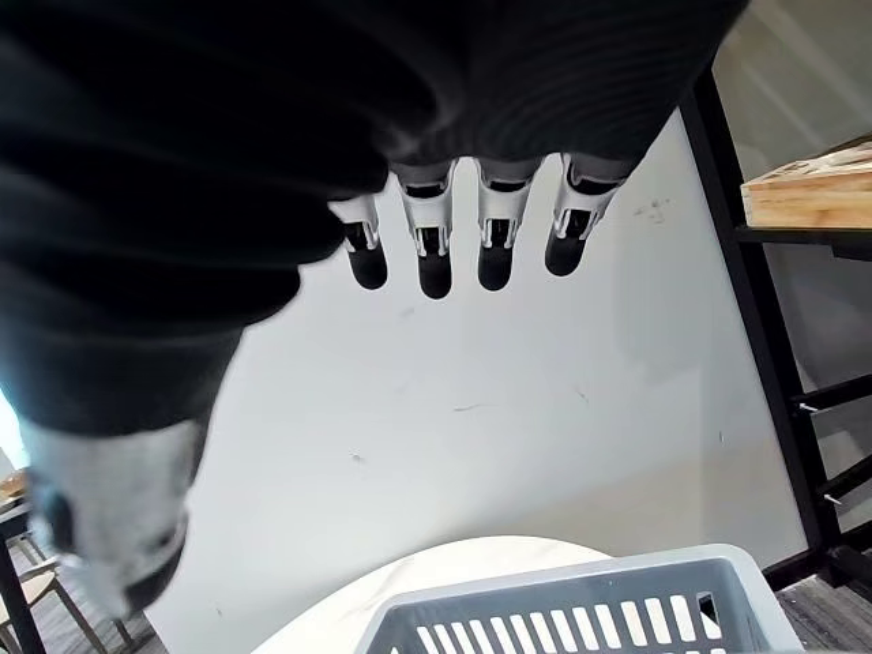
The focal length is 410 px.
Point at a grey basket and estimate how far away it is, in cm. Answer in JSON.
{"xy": [695, 600], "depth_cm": 23.7}
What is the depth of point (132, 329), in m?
0.061
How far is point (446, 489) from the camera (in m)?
0.672
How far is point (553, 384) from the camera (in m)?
0.649
